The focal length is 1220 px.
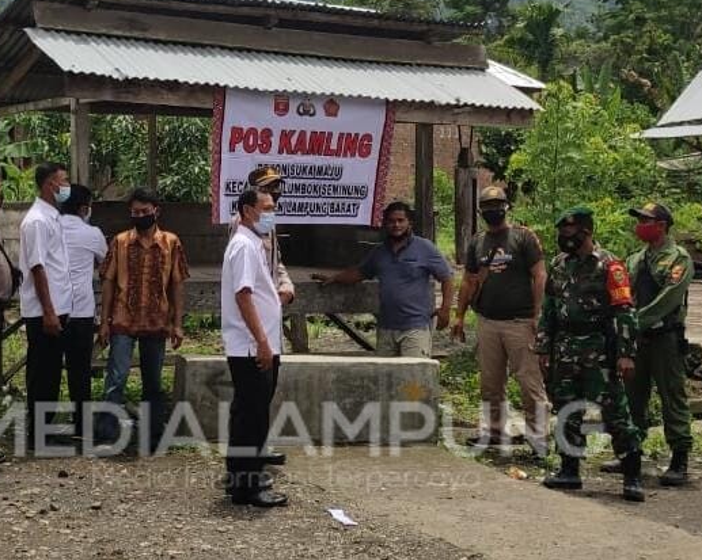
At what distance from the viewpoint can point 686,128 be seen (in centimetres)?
2271

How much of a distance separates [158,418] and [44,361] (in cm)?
84

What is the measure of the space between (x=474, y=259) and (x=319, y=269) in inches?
114

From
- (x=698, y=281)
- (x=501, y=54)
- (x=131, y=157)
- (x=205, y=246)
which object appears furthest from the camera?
(x=501, y=54)

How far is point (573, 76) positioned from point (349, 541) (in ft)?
97.8

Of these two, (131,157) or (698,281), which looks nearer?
(131,157)

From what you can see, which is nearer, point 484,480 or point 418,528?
point 418,528

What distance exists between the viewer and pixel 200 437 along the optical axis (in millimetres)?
8055

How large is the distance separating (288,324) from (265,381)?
145 inches

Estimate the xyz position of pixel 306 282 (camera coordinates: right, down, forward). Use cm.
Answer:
(-35, 2, 944)

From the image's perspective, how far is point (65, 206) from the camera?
7.54m

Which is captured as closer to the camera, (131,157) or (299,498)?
(299,498)

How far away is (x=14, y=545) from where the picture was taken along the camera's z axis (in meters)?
5.57

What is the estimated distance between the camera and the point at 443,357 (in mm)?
11024

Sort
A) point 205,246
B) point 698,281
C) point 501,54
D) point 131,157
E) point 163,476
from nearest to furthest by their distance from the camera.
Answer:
point 163,476 → point 205,246 → point 131,157 → point 698,281 → point 501,54

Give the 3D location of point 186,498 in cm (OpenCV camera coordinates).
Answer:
(-89, 118, 661)

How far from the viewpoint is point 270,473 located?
23.3 feet

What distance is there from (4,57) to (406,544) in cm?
521

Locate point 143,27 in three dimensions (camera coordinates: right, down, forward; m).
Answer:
(-1.53, -1.87, 8.82)

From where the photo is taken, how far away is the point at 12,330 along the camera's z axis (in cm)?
865

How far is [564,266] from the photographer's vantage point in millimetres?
7278

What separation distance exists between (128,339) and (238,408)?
148 cm

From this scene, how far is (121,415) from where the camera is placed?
7.66 metres
